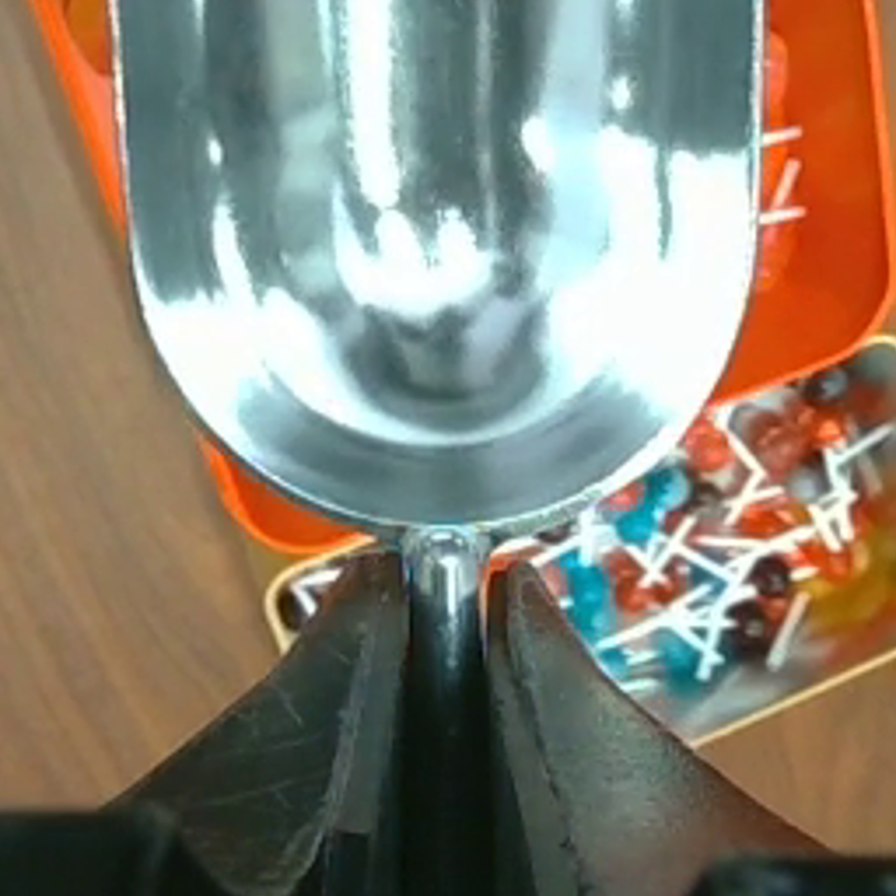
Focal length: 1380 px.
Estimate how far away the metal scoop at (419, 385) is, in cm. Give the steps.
True size: about 5.0 cm
Opposite edges: (180, 385), (708, 385)
Size in the image = 708 - 180 = 528 px
Depth = focal length * true size / size in the image = 1380 * 5.0 / 528 = 13.1 cm
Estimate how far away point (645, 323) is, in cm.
13.2
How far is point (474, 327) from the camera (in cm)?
13.2
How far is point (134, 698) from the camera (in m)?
0.418
